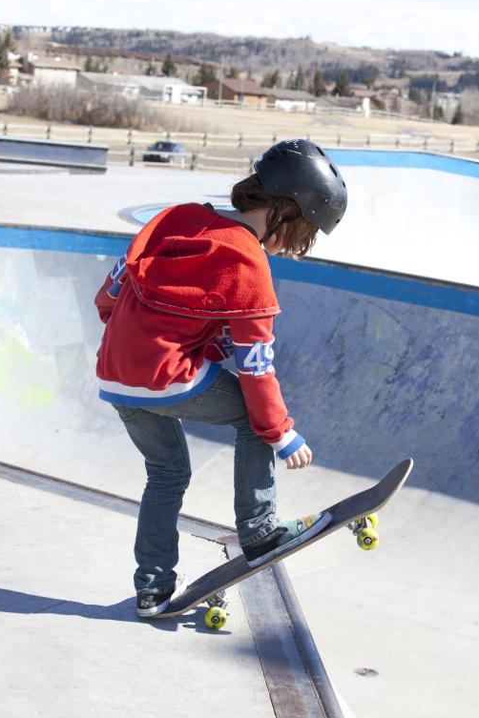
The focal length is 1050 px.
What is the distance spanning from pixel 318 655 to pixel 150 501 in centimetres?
72

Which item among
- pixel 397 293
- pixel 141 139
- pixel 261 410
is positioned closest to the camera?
pixel 261 410

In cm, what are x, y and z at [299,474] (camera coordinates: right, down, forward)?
(43, 83, 750)

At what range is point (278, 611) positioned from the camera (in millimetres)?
3575

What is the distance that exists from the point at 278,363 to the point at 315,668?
5.58 m

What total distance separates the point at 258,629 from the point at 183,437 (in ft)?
2.22

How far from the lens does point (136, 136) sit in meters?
55.9

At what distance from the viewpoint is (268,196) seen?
3123 millimetres

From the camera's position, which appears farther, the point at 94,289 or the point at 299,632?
the point at 94,289

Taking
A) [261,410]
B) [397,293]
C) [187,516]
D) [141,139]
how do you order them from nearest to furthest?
1. [261,410]
2. [187,516]
3. [397,293]
4. [141,139]

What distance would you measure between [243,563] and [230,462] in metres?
4.16

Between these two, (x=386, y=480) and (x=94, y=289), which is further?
(x=94, y=289)

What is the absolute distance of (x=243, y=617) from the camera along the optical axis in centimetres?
353

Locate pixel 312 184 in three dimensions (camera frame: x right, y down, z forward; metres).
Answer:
(0.21, -0.51, 3.07)

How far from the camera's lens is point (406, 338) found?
27.1 feet

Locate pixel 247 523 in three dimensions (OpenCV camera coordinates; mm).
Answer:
(26, 517, 3302)

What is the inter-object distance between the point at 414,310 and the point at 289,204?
5.47 meters

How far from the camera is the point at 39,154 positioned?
21597 millimetres

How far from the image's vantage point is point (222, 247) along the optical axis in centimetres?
300

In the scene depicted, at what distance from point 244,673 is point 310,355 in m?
5.53

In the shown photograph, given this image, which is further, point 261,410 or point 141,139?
point 141,139

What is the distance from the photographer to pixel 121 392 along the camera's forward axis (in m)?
3.18

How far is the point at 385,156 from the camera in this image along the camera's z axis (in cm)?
1958
